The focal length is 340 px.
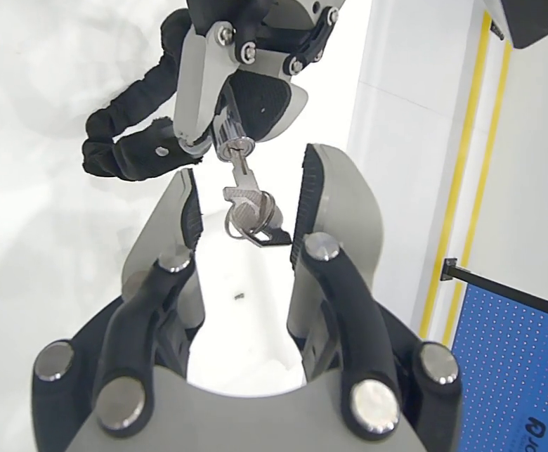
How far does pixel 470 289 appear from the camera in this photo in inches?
81.72

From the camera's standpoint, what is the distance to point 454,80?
5.511ft

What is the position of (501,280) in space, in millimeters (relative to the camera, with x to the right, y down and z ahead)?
(1263, 311, 1943)

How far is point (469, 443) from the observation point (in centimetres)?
209.3

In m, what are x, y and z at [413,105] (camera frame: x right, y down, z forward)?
(0.652, -0.565, 1.539)

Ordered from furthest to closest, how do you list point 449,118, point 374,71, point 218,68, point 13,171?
1. point 449,118
2. point 374,71
3. point 13,171
4. point 218,68

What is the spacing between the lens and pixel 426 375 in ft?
0.23

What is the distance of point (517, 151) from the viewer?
6.003 ft

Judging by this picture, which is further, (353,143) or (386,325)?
(353,143)

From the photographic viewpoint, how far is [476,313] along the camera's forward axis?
6.742 ft

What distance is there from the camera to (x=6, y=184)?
0.30 m

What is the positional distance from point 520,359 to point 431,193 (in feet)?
3.27

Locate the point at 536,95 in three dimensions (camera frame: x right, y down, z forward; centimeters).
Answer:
(142.8, -69.3, 173.0)

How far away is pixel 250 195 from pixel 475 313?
2.31 m

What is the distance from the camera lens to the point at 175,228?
101 mm

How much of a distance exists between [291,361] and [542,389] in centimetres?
190.1

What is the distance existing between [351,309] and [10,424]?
18.44 inches

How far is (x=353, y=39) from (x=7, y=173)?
1.592 ft

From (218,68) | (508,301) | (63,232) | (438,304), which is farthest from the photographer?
(438,304)

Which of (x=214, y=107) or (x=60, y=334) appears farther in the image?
(x=60, y=334)

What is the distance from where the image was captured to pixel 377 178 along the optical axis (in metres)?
1.53

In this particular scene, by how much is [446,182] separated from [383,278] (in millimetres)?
665

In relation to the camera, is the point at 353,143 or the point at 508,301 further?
the point at 508,301
